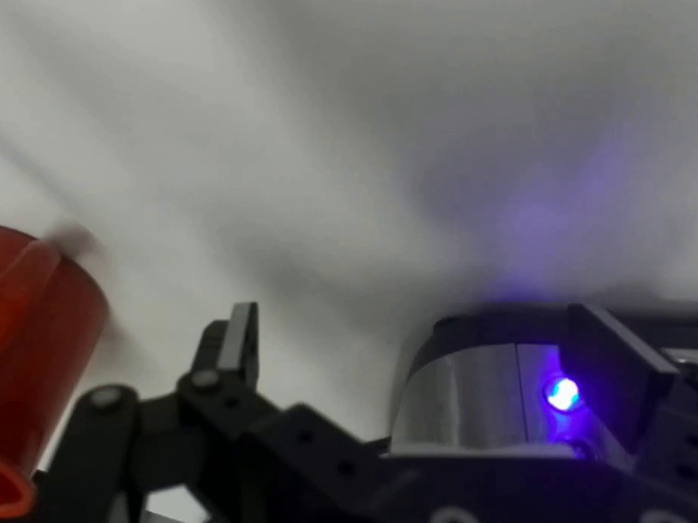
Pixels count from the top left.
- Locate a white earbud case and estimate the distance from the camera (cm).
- Not found
